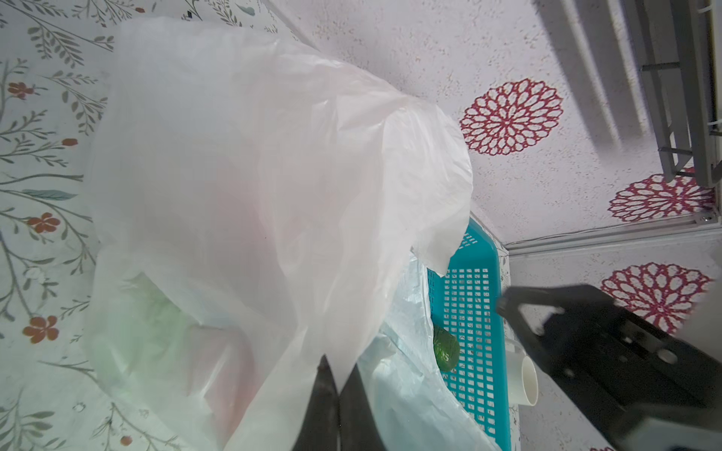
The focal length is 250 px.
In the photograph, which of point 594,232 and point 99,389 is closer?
point 99,389

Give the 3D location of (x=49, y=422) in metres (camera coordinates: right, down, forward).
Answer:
(-0.210, 0.134, 0.179)

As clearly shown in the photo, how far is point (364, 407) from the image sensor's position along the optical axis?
6.8 centimetres

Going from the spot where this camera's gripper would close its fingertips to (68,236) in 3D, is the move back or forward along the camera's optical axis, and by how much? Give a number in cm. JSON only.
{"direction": "forward", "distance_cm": 10.9}

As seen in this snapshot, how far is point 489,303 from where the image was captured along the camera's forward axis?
45.1cm

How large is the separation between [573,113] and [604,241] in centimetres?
43.0

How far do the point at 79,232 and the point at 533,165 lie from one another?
75.4 cm

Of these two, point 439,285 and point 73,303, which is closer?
point 73,303

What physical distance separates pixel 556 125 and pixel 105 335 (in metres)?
0.714

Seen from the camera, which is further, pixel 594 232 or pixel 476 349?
pixel 594 232

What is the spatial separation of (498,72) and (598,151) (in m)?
0.281

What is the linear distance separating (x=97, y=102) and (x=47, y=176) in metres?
0.077

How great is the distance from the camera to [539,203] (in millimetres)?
654

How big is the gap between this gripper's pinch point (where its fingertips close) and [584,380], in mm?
181

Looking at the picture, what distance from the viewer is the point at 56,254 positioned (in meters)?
0.198

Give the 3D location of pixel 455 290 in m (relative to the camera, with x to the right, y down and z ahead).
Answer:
(0.229, 0.128, 0.508)

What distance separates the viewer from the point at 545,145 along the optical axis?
0.521m

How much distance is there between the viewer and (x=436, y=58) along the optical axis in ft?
1.410

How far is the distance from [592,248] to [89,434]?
1.038 m

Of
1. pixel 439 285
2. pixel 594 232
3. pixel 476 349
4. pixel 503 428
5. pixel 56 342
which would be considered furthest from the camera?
pixel 594 232

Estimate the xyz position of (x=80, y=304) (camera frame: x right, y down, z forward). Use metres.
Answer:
(-0.209, 0.061, 0.201)

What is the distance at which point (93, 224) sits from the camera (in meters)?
0.214

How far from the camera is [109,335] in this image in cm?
20.1

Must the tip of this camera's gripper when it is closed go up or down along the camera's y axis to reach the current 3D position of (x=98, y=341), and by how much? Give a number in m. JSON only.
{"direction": "down", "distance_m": 0.037}

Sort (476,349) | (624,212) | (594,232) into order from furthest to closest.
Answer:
1. (594,232)
2. (624,212)
3. (476,349)

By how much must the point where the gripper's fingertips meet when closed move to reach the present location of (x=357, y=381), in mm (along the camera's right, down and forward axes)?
(6, -5, -17)

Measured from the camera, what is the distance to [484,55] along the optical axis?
16.17 inches
